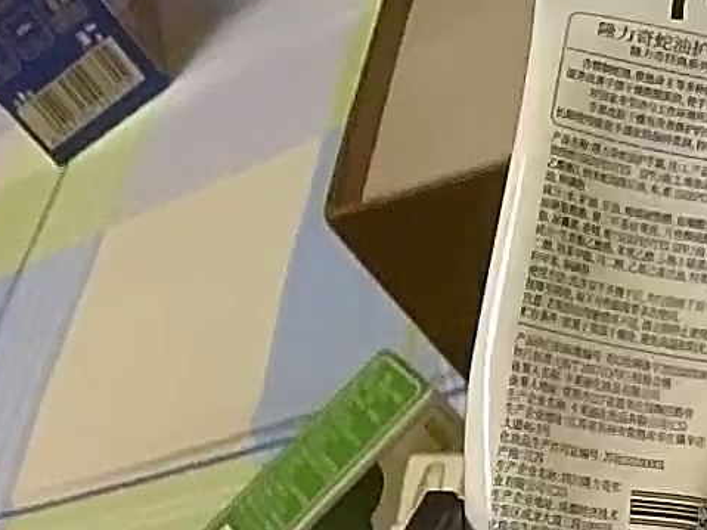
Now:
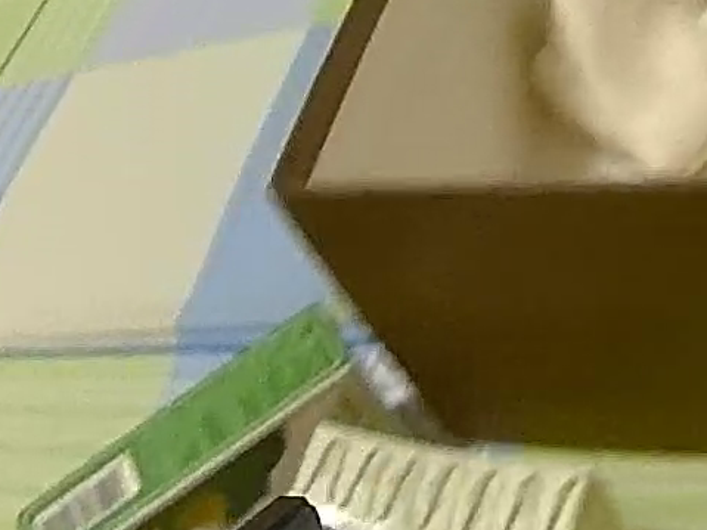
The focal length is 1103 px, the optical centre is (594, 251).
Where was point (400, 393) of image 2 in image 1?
hidden
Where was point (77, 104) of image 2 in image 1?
[113, 255]
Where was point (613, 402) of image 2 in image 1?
hidden
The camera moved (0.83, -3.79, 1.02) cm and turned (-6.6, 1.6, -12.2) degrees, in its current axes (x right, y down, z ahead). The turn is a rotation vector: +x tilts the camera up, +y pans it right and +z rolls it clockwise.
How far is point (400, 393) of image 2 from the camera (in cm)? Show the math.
Match in image 1: hidden, so can't triangulate
Depth ≈ 34.6 cm
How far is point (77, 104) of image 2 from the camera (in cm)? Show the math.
Match in image 1: (113, 255)
Lens distortion: too large to triangulate
Depth ≈ 50.2 cm
